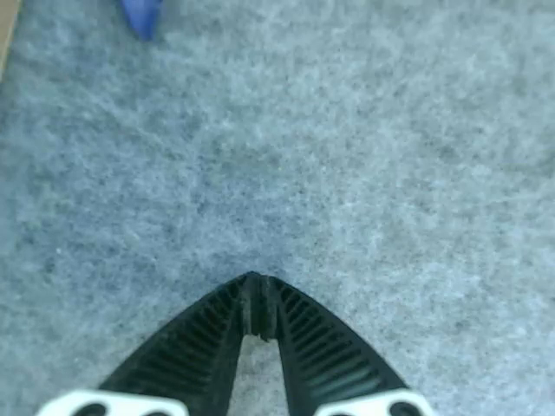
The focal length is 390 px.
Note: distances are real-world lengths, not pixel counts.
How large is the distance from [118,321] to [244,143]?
0.209ft

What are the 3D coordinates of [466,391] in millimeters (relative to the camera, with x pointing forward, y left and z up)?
(123, -56, -57)

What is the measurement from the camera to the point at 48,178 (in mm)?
107

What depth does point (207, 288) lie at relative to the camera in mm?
114

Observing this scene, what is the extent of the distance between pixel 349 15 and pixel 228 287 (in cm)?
7.9

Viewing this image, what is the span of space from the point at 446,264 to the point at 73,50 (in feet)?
0.387

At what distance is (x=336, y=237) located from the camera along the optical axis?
0.371 ft

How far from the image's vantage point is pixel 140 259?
0.368 ft

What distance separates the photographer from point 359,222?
112mm

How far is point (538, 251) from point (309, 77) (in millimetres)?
84

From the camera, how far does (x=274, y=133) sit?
107mm

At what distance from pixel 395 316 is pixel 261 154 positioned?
63mm

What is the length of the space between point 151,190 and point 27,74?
0.043 metres

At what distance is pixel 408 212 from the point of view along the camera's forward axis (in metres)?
0.112

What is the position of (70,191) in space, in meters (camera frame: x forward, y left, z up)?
(0.108, 0.060, 0.005)

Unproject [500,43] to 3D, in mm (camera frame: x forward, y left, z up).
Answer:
(105, -57, 44)

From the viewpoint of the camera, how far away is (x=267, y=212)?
0.364 feet

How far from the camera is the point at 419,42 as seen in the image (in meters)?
0.104
